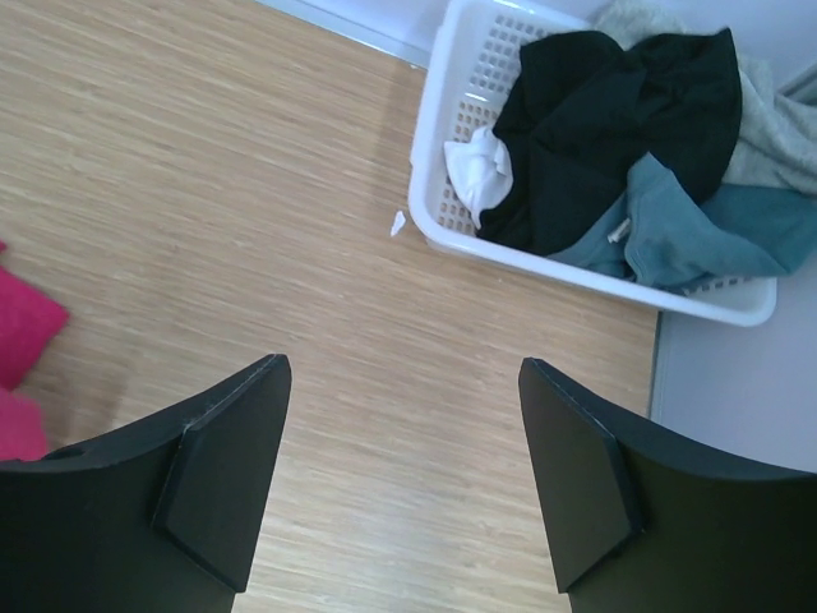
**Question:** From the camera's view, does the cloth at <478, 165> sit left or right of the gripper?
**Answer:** right

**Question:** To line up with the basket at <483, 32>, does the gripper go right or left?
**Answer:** right

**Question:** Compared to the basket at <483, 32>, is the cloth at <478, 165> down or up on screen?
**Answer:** down

